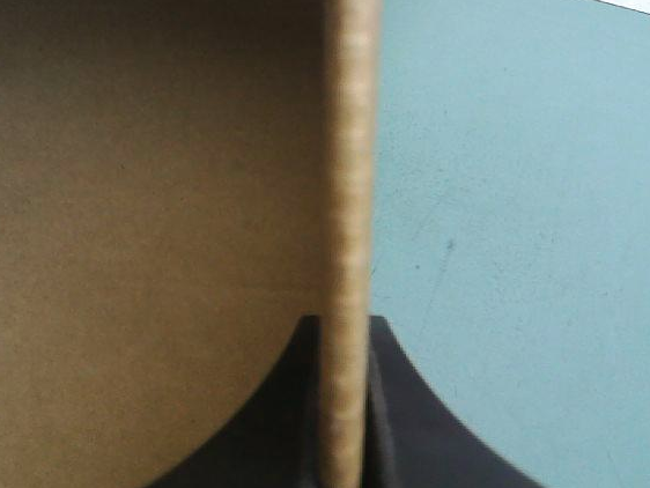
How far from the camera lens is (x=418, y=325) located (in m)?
0.47

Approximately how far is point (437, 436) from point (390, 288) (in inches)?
15.88

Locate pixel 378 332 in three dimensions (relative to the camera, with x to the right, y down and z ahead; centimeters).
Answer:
(1.1, 1.7, 11.4)

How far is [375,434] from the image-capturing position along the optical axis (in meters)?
0.08

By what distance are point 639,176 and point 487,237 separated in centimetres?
16.6

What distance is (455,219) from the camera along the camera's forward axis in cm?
50.8

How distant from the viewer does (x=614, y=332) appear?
46.9cm

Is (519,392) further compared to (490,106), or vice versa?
(490,106)

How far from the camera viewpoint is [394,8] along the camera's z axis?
24.07 inches

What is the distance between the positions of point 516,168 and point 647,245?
5.10 inches

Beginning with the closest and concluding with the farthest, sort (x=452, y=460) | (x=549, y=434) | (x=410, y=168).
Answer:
(x=452, y=460) < (x=549, y=434) < (x=410, y=168)

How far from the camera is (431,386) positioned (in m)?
0.45

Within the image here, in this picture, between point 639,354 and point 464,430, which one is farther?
point 639,354

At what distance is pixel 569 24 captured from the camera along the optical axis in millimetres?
611

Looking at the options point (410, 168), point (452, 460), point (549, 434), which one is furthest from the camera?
point (410, 168)

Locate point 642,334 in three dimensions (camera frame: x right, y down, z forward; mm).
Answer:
(258, 73, 469)

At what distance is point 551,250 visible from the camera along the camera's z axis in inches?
19.60

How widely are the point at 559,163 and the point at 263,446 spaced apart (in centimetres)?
52.5

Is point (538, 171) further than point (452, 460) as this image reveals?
Yes

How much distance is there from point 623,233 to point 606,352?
0.372 feet

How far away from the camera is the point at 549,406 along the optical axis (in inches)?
17.48

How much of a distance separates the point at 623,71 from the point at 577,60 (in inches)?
1.90

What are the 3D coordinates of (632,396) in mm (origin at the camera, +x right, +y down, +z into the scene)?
(237, 117, 449)
